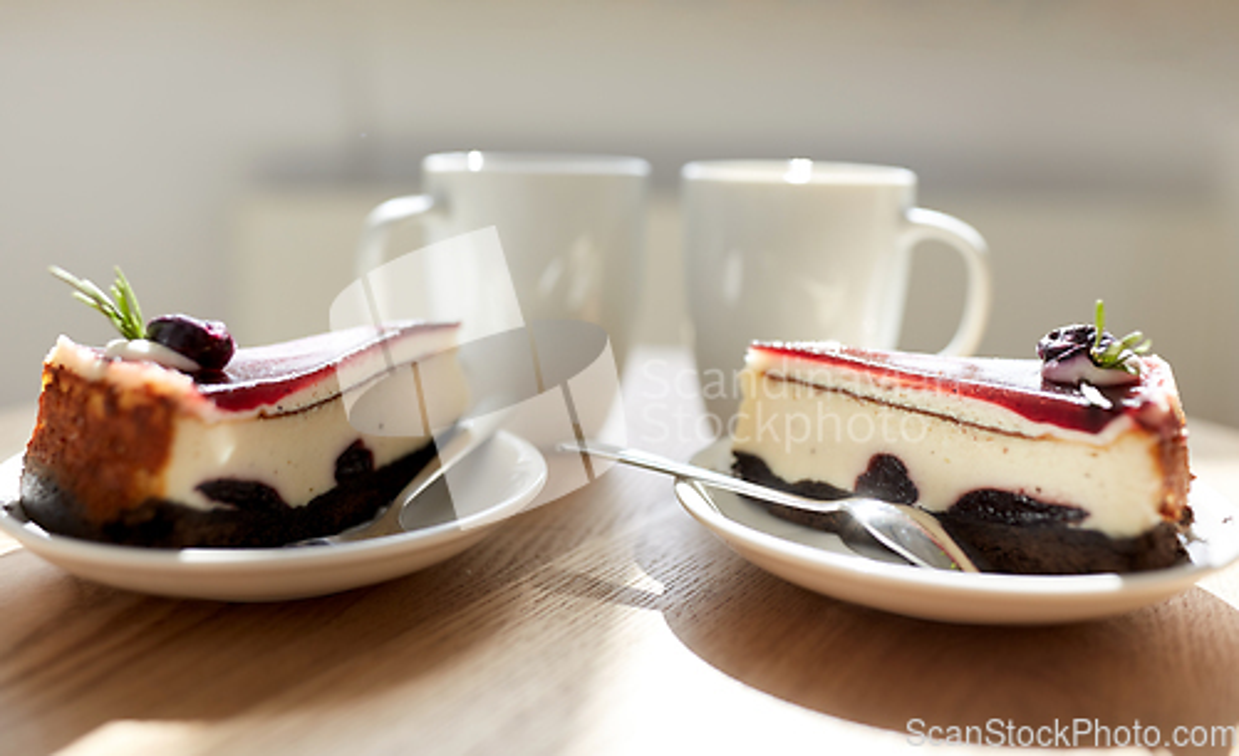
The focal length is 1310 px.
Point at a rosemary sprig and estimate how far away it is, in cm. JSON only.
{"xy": [105, 303], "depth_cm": 32.3}
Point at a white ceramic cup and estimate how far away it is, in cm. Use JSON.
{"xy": [809, 261], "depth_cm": 41.2}
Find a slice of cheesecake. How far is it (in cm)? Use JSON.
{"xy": [977, 452], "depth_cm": 33.4}
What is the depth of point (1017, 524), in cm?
32.8
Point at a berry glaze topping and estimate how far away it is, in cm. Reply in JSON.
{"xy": [1002, 382], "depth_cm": 33.6}
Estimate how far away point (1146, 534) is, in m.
0.305
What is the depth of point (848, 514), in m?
0.338
